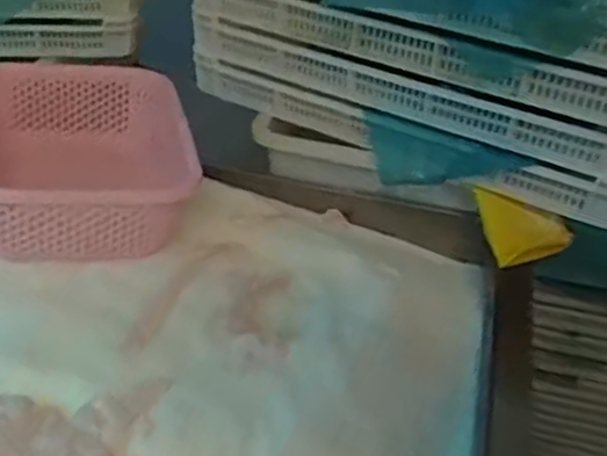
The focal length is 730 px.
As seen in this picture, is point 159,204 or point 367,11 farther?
point 367,11

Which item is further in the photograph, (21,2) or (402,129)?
(21,2)

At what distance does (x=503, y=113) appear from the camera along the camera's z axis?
811 mm

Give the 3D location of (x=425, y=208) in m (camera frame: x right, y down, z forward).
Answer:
(0.153, -0.025, 0.944)

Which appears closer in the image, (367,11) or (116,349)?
(116,349)

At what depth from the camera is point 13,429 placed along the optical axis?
58.9cm

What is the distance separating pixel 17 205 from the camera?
2.224ft

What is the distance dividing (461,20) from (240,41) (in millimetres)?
302

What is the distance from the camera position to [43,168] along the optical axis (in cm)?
96.1

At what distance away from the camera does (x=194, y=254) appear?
35.43 inches

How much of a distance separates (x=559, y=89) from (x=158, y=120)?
1.568ft

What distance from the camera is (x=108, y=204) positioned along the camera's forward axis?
69.9 centimetres

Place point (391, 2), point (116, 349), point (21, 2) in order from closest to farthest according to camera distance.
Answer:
1. point (116, 349)
2. point (391, 2)
3. point (21, 2)

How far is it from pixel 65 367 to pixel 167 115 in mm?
384

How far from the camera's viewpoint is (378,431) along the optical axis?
0.670m

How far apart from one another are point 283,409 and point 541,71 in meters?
0.425

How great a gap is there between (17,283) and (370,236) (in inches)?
17.32

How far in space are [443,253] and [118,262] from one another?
441 mm

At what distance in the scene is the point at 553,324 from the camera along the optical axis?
1494 mm

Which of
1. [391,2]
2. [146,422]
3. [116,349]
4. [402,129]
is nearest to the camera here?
[146,422]

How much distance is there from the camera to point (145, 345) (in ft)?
2.295

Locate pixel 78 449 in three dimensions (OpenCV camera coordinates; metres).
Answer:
(-0.177, 0.174, 0.568)

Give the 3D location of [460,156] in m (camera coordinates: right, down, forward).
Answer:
(0.179, -0.083, 0.857)
